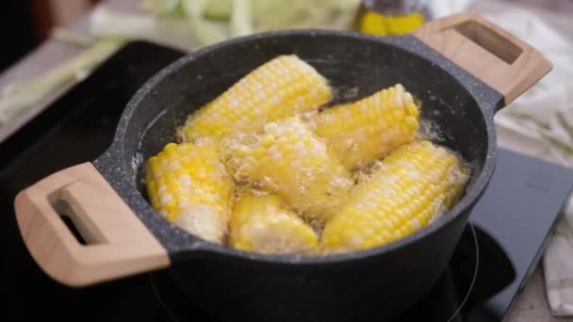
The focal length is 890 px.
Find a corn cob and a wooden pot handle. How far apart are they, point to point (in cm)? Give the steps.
Corn cob: at (260, 100), depth ≈ 58.2 cm
Wooden pot handle: at (93, 225), depth ≈ 45.9 cm
Difference in the image plane ≈ 11.0 cm
Depth difference = 58.2 - 45.9 = 12.3 cm
Distance = √(difference in the image plane² + depth difference²) = √(11.0² + 12.3²) = 16.5 cm
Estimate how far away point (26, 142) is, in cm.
66.9
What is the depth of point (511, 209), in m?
0.597
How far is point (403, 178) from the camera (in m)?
0.520
